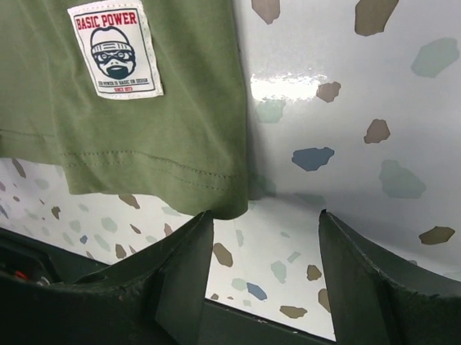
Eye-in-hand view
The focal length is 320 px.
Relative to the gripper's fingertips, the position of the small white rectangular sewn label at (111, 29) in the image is higher.
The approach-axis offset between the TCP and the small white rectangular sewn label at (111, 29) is 6 cm.
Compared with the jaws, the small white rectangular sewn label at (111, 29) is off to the left.
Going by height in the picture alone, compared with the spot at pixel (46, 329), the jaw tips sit higher.
